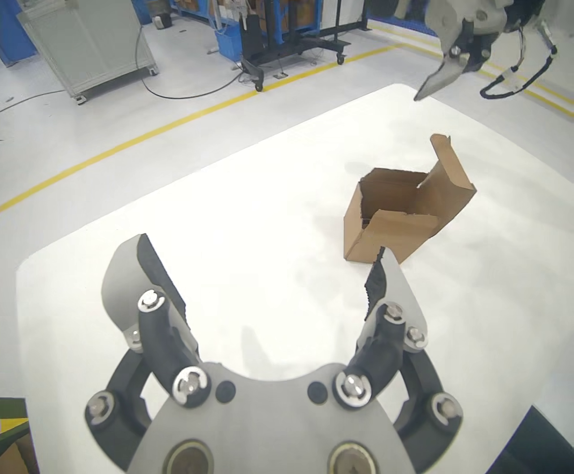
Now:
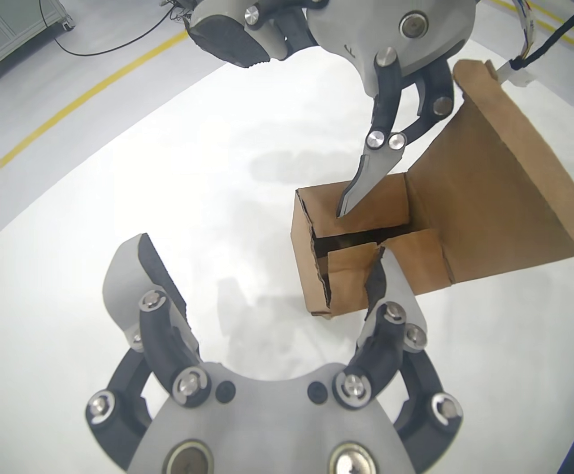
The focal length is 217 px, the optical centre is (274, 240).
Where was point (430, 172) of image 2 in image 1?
[426, 177]
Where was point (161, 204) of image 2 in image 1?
[266, 191]
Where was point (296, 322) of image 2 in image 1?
[346, 263]
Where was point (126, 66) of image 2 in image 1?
[198, 111]
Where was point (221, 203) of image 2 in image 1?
[303, 195]
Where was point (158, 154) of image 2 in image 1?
[264, 165]
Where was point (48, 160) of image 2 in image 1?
[123, 171]
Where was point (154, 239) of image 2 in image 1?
[260, 209]
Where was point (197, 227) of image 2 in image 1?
[287, 206]
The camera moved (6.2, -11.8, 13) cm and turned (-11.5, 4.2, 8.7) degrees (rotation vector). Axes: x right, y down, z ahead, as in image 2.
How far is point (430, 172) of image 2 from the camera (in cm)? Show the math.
Match in image 1: (426, 177)
Lens distortion: small
With the camera's turn undone = (426, 177) rotated by (11.5, -4.2, -8.7) degrees = (401, 108)
Parallax in y = 108 - 172 = -64 px
Pixels from centre = 108 - 240 = -132 px
Depth = (focal length * move down - pixels from centre * move ahead) / parallax = (217 * (-11.8) - (-132) * 13) / (-64) = (-2560.6 - (-1716)) / (-64) = -844.6 / (-64) = 13.2 cm
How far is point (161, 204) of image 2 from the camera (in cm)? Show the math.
Match in image 1: (266, 191)
Lens distortion: small
With the camera's turn undone = (266, 191) rotated by (11.5, -4.2, -8.7) degrees = (238, 145)
Parallax in x = 238 - 161 = 77 px
Pixels from centre = 238 - 274 = -36 px
Depth = (focal length * move right - pixels from centre * move ahead) / parallax = (217 * 6.2 - (-36) * 13) / 77 = (1345.4 - (-468)) / 77 = 1813.4 / 77 = 23.6 cm
